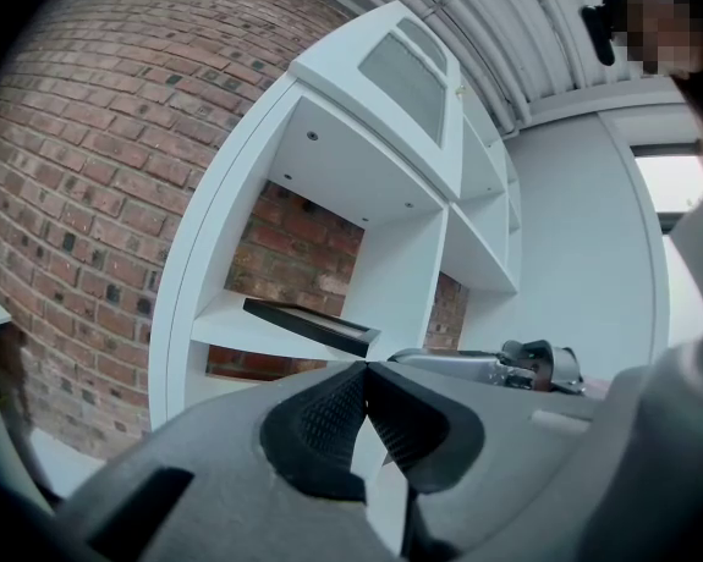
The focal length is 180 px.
Of pixel (242, 154) and pixel (377, 373), the one nearer the lens is pixel (377, 373).
The distance from the camera to pixel (281, 323) is 0.184 meters.
The estimated distance from pixel (242, 154) to pixel (306, 211) is 0.342 meters.
The z-distance from the camera to pixel (212, 369) is 0.357 meters.
The depth of pixel (494, 199) is 0.542 meters.
From the viewpoint of this photo, pixel (306, 211) is 0.454 meters away.
